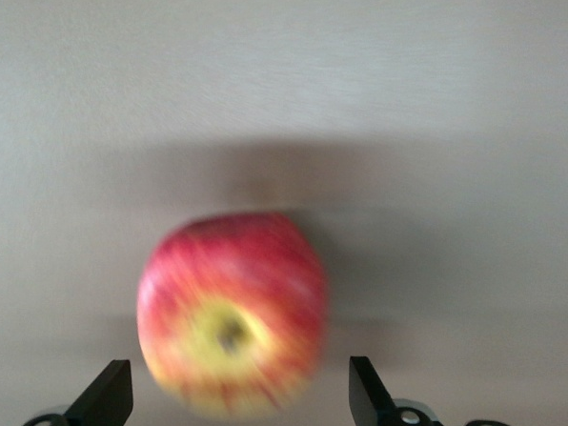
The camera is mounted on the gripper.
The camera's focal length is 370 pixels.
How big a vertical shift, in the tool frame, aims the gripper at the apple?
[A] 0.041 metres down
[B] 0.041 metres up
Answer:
[B] 0.041 metres up
